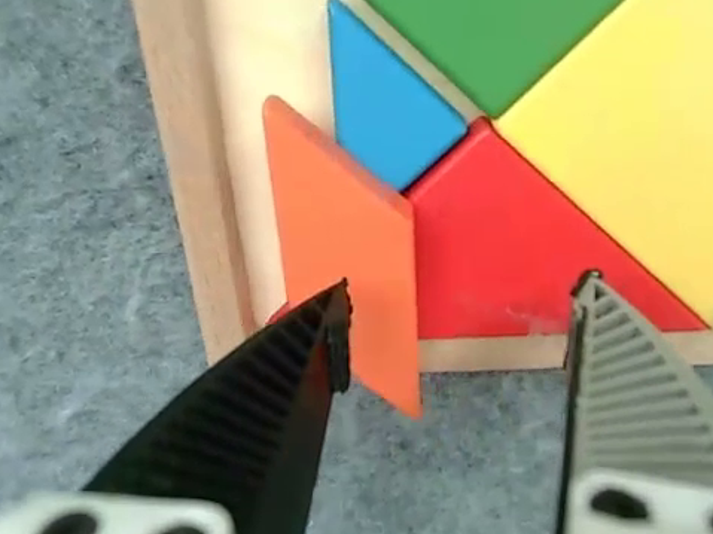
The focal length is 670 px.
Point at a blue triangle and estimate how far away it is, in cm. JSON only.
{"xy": [395, 124], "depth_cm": 12.5}
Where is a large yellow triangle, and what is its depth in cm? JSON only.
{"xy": [643, 124], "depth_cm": 12.5}
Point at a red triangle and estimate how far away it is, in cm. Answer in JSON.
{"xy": [505, 243], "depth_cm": 13.5}
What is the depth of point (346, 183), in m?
0.126
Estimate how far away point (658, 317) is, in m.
0.143
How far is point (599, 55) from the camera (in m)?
0.119
